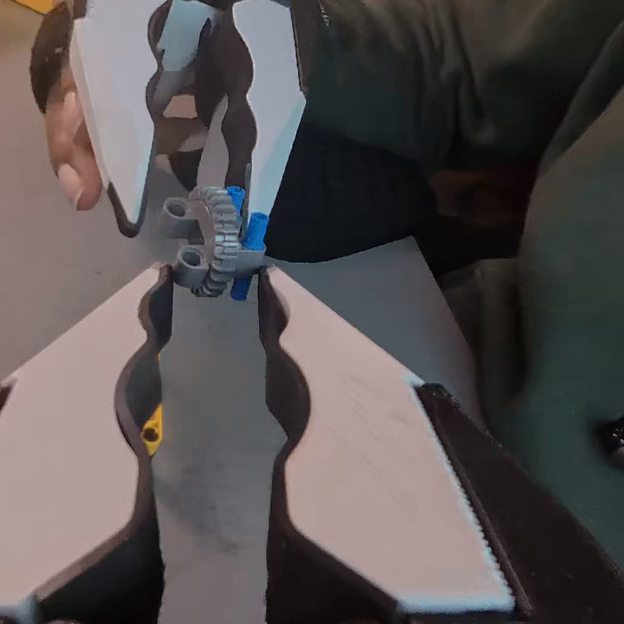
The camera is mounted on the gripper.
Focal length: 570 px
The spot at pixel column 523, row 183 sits 42.9 cm from the camera.
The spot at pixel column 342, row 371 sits 10.1 cm from the camera.
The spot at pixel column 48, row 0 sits 38.3 cm from the camera.
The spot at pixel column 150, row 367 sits 9.9 cm from the camera.
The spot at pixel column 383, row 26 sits 37.3 cm from the camera.
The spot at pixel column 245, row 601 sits 17.9 cm from the camera.
